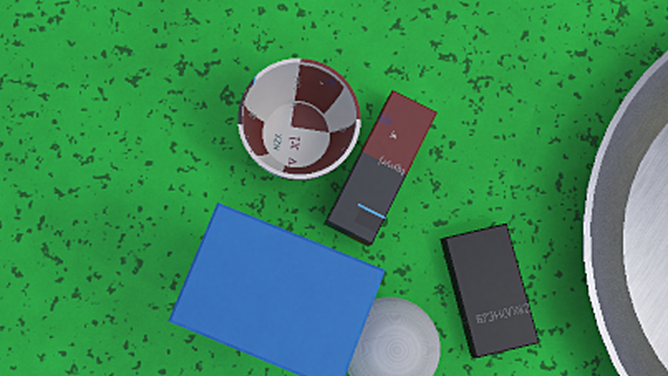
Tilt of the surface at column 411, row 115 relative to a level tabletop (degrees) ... 0
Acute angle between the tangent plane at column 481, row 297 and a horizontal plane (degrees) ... 0
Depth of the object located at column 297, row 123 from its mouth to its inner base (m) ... 0.038
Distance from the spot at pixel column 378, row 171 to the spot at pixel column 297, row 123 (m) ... 0.047
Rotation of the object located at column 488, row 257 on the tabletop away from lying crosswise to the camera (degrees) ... 77
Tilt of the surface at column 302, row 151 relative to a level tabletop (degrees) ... 0
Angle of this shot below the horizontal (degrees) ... 82
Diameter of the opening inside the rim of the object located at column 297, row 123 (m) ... 0.049
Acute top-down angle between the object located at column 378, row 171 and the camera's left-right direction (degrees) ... 63
